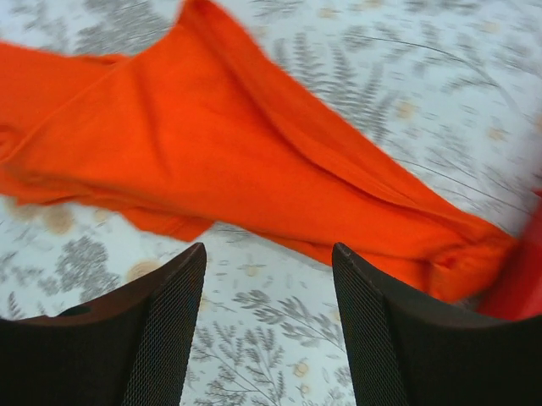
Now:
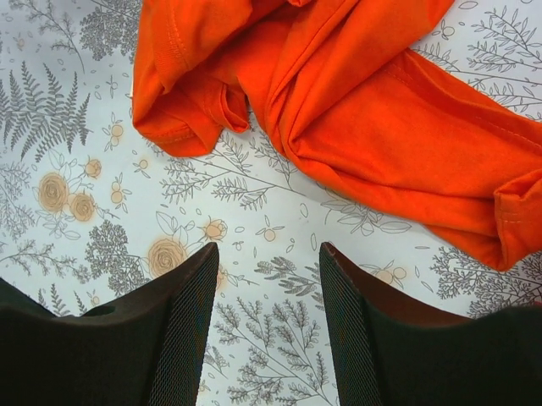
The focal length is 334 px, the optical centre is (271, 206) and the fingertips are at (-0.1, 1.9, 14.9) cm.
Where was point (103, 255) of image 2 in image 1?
[78, 270]
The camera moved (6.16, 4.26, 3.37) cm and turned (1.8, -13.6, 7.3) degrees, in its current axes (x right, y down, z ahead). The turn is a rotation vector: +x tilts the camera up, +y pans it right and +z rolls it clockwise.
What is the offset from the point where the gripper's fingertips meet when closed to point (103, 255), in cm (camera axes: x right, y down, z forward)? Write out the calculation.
In image 1: (78, 270)
Lens distortion: small
Without the rotation = (78, 270) rotated by (-1.8, 13.6, -7.3) degrees = (181, 292)
Parallax in x = 181 - 103 = 78 px
Pixels from centre = 181 - 271 = -90 px
Depth = (focal length * move right - pixels from centre * move ahead) / parallax = (334 * 6.16 - (-90) * 3.37) / 78 = (2057.44 - (-303.3)) / 78 = 2360.74 / 78 = 30.3 cm
Right of the camera: about -15.4 cm
Down from the camera: about 4.5 cm
Offset = (right, down, depth) - fingertips = (-15.4, 4.5, 30.3) - (-0.1, 1.9, 14.9) = (-15.3, 2.6, 15.4) cm
Would the fingertips close on that exact spot? no
